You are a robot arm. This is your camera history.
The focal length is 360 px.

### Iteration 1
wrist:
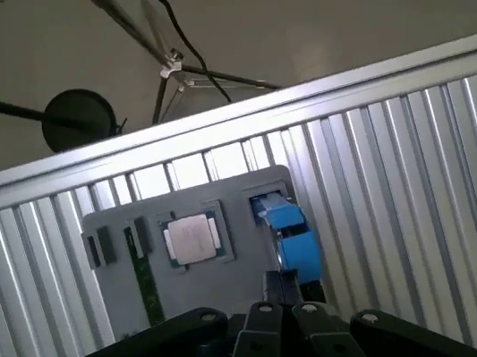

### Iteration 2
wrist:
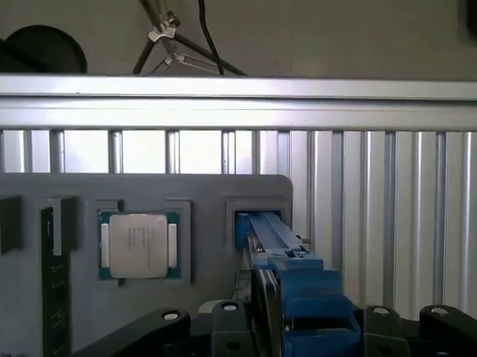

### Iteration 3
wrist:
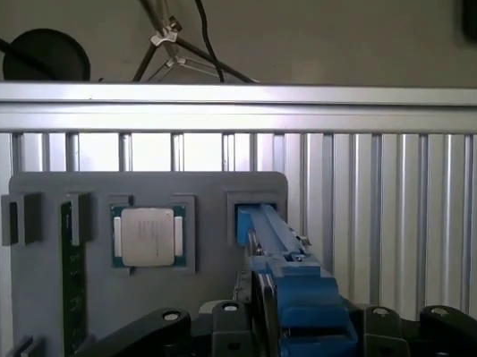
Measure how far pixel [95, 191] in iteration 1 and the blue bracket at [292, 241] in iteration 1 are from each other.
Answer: ~23.8 centimetres

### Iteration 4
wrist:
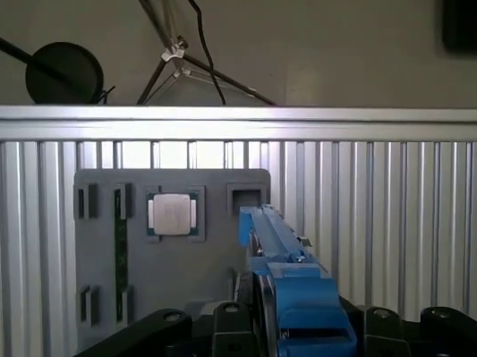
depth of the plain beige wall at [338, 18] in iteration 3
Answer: ~110.4 centimetres
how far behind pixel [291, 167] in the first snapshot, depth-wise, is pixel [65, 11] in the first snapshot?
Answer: ~81.8 centimetres
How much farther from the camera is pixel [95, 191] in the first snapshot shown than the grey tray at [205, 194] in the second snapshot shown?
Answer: 11.0 centimetres
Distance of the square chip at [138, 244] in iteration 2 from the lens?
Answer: ~23.0 centimetres
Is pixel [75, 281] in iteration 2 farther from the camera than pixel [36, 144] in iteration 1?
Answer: No
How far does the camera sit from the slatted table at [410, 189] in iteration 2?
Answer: ~26.5 centimetres
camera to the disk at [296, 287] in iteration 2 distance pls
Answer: ~11.1 centimetres
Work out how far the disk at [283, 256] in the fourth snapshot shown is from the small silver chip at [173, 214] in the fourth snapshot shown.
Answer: ~23.1 centimetres
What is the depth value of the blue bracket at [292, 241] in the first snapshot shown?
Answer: ~18.8 centimetres
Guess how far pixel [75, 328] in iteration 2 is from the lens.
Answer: ~24.1 centimetres
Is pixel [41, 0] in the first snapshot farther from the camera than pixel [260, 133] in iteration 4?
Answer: Yes
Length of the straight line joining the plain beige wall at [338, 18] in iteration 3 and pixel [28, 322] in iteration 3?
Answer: ~114.2 centimetres
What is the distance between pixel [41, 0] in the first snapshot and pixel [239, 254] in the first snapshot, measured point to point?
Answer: ~123.9 centimetres
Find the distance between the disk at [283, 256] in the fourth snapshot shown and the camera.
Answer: ~14.9 centimetres
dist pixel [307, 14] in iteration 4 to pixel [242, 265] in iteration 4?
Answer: ~108.2 centimetres
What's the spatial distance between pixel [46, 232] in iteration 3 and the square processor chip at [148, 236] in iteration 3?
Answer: ~7.5 centimetres
